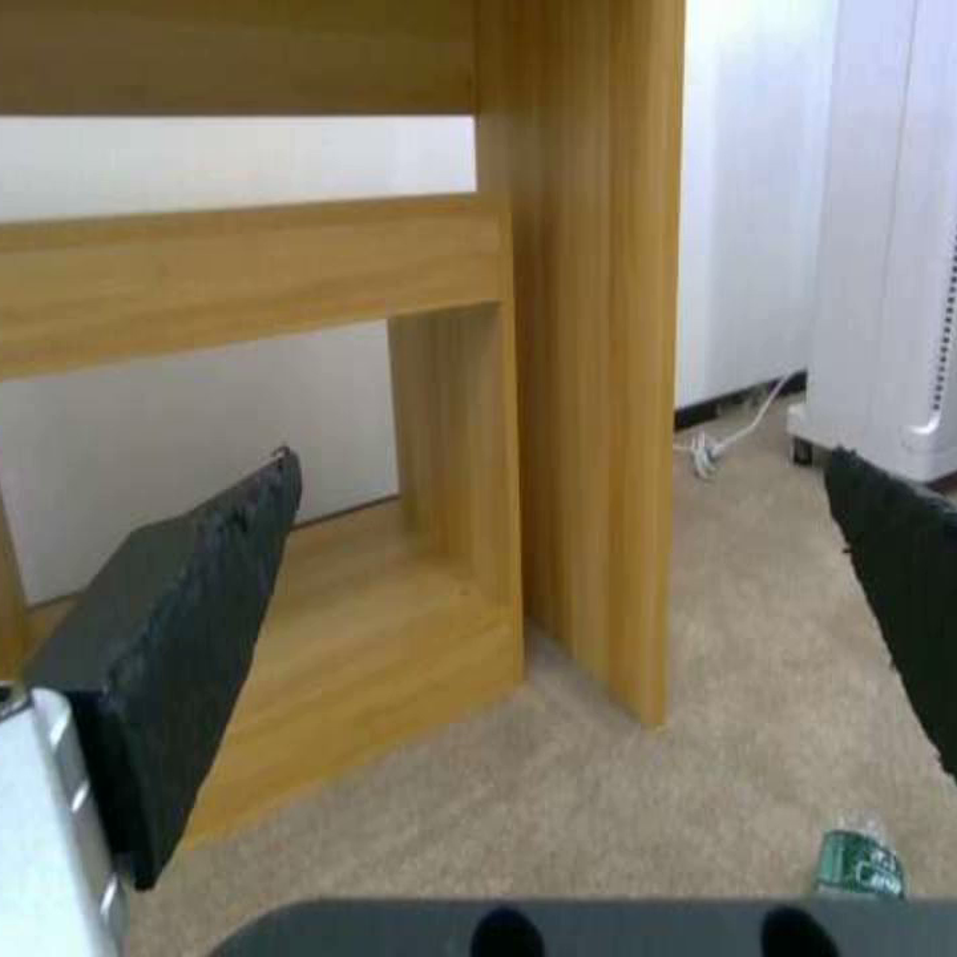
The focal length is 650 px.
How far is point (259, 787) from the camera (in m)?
0.694
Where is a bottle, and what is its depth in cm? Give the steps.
Pixel: (860, 864)
Edge pixels: (819, 855), (899, 859)
Size in the image = √((899 − 819)² + (859 − 855)²) = 80 px
Actual size ≈ 6.6 cm
Distance from the camera = focal length × actual size ÷ size in the image = 650 × 6.6 ÷ 80 = 53.6 cm
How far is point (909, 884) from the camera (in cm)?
58.5
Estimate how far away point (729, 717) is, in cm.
77.6
